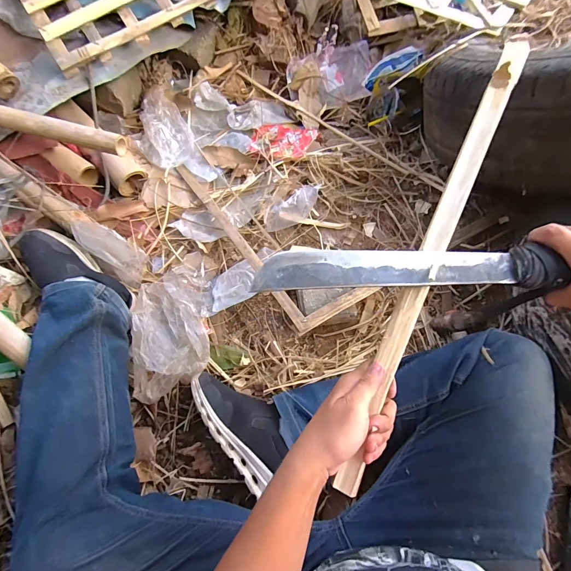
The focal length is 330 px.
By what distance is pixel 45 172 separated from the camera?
747 mm

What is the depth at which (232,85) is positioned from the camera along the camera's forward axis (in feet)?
2.944

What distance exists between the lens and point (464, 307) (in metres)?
0.668

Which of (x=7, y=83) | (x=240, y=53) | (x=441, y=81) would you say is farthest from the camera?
(x=240, y=53)

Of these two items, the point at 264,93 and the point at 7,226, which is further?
the point at 264,93

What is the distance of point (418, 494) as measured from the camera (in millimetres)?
434

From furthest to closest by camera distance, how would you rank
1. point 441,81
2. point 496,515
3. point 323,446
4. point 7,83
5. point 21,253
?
point 7,83 → point 21,253 → point 441,81 → point 496,515 → point 323,446

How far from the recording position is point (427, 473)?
1.459 feet

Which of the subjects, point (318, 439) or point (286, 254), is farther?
point (286, 254)

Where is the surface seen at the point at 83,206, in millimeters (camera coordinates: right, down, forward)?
(-466, -180, 764)

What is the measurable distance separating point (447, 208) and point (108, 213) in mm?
668

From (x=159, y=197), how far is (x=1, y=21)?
0.595 meters

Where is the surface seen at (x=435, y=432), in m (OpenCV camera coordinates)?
(0.214, 0.212, 0.475)

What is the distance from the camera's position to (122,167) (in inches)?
30.02

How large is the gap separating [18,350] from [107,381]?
6.53 inches

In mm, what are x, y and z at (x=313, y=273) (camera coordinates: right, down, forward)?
(27, -12, 341)

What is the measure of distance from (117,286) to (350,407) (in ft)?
1.717

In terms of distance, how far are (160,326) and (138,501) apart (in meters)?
0.301

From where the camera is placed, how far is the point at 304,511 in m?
0.300

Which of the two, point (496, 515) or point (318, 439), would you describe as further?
point (496, 515)

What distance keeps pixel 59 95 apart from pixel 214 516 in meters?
0.880

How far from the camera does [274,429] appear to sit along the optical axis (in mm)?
535

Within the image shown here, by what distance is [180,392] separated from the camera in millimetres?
617
